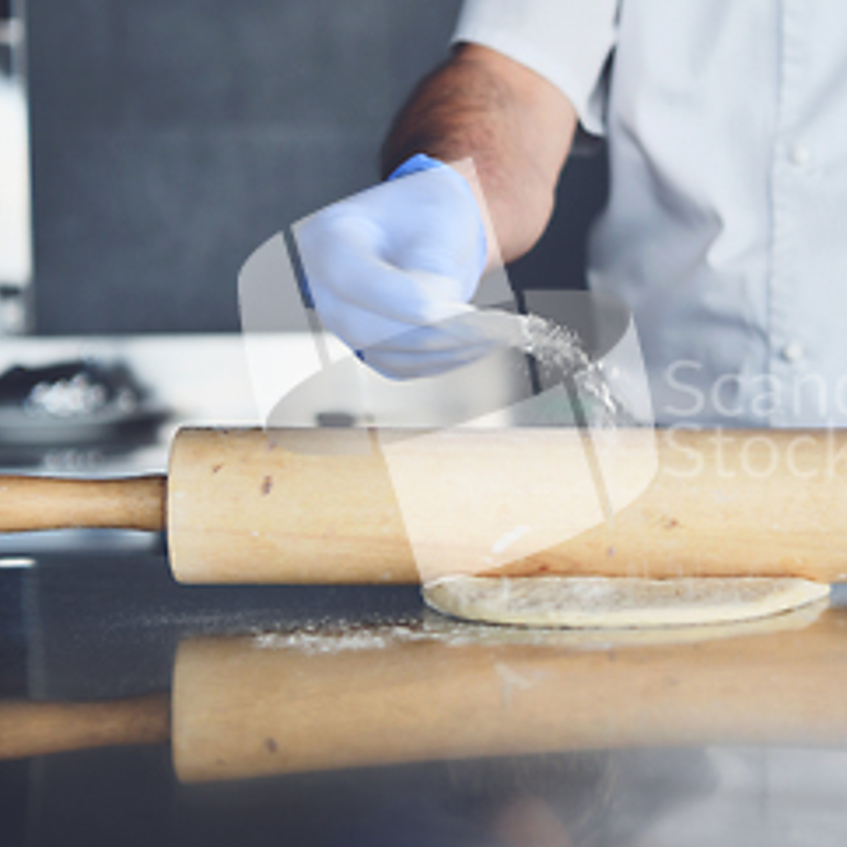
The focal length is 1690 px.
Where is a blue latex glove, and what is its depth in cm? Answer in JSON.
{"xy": [400, 271], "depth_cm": 67.6}
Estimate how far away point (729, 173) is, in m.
0.92
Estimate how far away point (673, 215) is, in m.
0.94
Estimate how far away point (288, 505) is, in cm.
63.5
